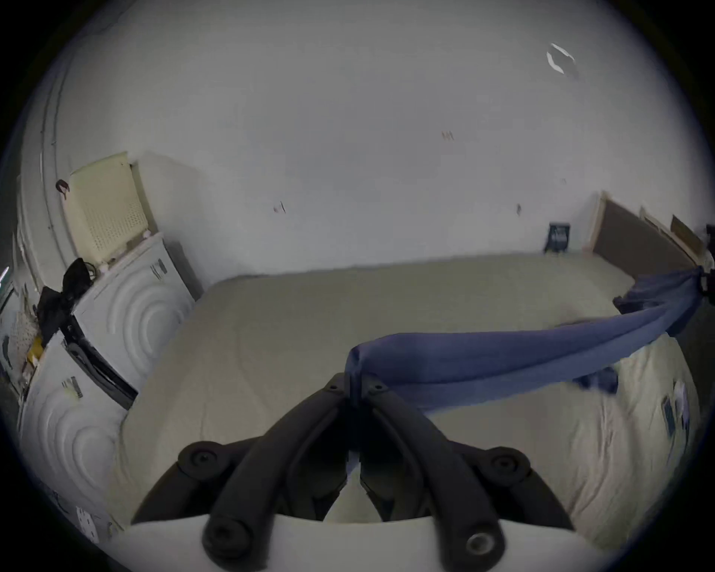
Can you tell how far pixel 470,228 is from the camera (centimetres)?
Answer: Depth: 75.1 cm.
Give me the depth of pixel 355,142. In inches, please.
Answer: 23.5 in, roughly.
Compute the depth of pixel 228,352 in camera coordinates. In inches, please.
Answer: Its depth is about 20.2 in.
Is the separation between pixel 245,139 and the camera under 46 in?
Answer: Yes
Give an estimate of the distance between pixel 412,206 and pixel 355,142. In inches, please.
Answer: The distance is about 12.0 in.
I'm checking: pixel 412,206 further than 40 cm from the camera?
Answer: Yes
